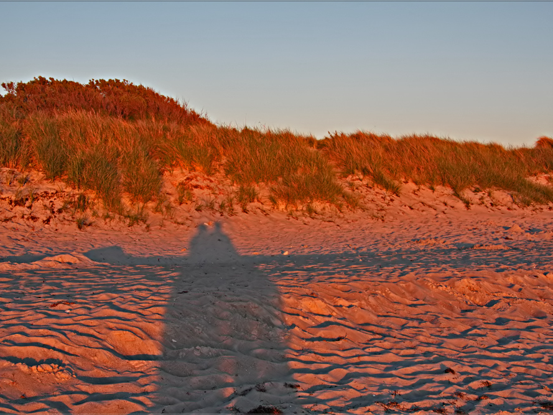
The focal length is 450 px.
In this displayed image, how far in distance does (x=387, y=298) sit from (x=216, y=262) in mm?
2962

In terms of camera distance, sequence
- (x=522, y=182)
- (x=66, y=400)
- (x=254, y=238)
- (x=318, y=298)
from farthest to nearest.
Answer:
(x=522, y=182)
(x=254, y=238)
(x=318, y=298)
(x=66, y=400)

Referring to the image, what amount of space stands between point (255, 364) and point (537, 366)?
7.92 feet

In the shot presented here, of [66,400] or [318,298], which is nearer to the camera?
[66,400]

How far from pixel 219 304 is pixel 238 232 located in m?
4.43

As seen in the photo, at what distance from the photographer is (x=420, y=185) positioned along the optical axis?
12715 millimetres

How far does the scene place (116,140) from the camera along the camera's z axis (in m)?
10.2

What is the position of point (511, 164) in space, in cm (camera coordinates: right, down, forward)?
(787, -144, 1522)

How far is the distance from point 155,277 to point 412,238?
567 centimetres

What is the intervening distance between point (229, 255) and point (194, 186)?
288 cm

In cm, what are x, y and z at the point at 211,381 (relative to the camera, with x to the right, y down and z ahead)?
(-46, 124, 319)

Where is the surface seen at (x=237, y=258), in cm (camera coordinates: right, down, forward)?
(-64, 85, 746)

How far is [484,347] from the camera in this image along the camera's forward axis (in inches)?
165

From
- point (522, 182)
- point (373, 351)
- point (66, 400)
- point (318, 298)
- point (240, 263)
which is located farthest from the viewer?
point (522, 182)

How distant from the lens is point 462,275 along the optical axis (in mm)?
6007

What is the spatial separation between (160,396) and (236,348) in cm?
93

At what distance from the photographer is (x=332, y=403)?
9.90 ft

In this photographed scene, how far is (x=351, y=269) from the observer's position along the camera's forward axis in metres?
6.37

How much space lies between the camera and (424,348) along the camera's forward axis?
13.4 ft

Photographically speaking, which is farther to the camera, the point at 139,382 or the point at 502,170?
the point at 502,170

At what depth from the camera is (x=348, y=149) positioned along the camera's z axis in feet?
42.6

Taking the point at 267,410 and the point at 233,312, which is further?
the point at 233,312

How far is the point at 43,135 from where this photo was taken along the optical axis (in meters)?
9.37
